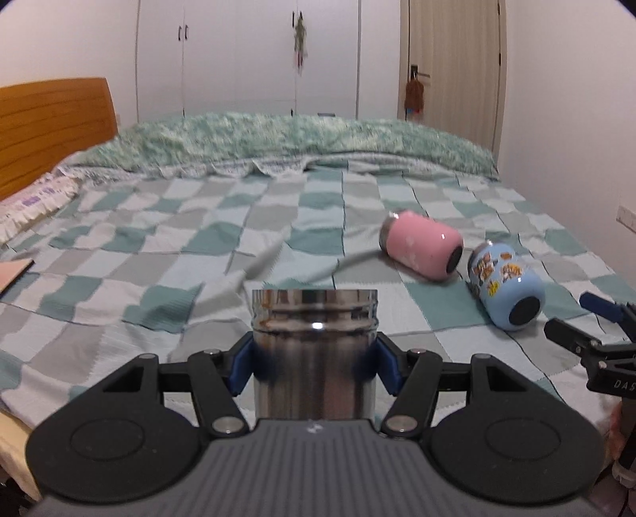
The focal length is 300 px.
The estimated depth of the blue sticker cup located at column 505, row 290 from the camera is 29.5 centimeters.
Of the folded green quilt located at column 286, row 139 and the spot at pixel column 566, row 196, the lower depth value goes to the folded green quilt located at column 286, row 139.
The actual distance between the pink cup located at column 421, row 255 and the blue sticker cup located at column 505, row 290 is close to 13.6 centimeters.
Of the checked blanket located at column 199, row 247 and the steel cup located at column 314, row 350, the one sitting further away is the checked blanket.
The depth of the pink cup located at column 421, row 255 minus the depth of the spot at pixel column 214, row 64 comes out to -133.9 centimeters.
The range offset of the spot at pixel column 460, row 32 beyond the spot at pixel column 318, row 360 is 145.8 centimeters.
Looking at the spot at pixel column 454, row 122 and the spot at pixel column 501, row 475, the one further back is the spot at pixel column 454, row 122.
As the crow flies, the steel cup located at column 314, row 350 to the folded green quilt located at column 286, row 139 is 100.0 centimeters.
